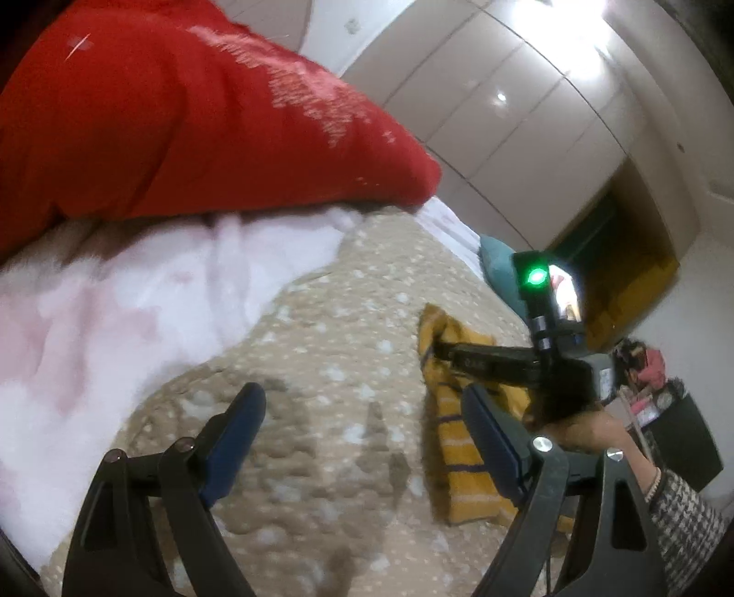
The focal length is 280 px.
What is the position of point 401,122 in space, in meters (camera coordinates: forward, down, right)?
(1.844, -1.433, 0.296)

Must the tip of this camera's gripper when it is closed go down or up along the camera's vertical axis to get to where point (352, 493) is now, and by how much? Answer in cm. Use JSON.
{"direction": "down", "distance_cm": 7.4}

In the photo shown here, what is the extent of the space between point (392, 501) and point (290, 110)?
0.986ft

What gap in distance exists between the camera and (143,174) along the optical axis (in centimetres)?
11.4

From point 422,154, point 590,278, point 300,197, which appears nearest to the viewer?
point 300,197

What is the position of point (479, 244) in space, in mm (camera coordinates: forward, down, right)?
(1136, -269, 506)

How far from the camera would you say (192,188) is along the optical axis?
0.158 meters

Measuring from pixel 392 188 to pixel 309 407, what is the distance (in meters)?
0.418

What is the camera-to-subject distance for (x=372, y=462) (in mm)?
163

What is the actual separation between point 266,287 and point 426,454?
18.2cm

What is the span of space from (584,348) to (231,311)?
0.251m

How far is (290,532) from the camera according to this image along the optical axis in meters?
0.099

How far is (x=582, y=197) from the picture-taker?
5.777 ft

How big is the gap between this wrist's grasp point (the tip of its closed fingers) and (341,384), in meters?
0.068

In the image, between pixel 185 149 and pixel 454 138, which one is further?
pixel 454 138

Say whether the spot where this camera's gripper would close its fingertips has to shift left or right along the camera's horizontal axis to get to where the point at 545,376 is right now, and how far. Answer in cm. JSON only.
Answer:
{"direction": "right", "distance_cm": 12.6}

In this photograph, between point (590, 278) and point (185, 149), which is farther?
point (590, 278)

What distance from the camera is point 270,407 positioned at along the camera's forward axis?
144mm

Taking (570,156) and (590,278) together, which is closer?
(570,156)

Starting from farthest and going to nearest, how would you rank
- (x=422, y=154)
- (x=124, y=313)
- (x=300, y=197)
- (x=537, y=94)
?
1. (x=537, y=94)
2. (x=422, y=154)
3. (x=300, y=197)
4. (x=124, y=313)

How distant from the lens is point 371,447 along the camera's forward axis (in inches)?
6.77

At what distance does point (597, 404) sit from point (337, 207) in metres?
0.378

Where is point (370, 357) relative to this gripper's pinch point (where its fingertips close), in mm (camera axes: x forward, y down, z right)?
(100, 7, 6)

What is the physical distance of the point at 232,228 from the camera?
213 millimetres

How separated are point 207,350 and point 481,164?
7.619 feet

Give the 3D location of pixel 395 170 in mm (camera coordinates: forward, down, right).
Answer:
(416, -219, 51)

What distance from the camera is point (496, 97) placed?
5.100 ft
